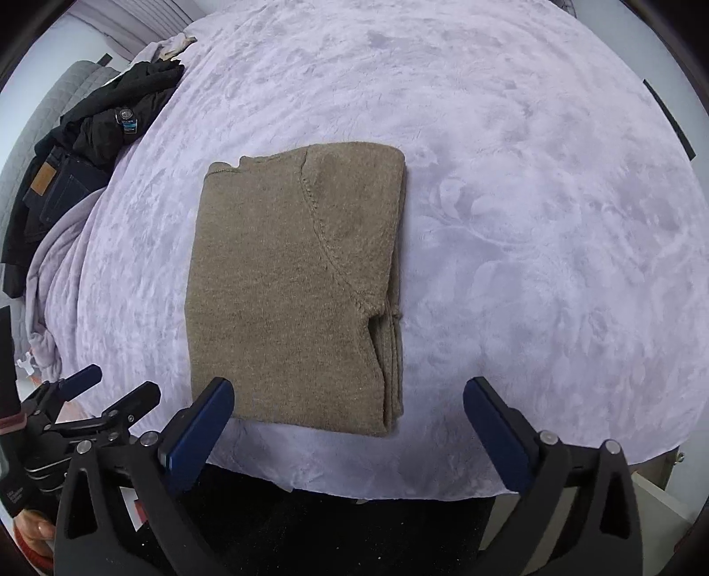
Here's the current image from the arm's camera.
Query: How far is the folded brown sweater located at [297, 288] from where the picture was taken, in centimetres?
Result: Roughly 21.1 centimetres from the viewpoint.
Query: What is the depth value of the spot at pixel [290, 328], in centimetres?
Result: It's roughly 21.1 centimetres from the lens.
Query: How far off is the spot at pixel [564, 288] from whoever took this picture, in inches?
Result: Somewhere near 7.1 inches.
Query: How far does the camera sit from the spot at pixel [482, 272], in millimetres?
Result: Close to 206 millimetres.
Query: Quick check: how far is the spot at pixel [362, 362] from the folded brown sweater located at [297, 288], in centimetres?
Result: roughly 7.5 centimetres
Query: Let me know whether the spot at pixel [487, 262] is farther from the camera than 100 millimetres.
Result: yes
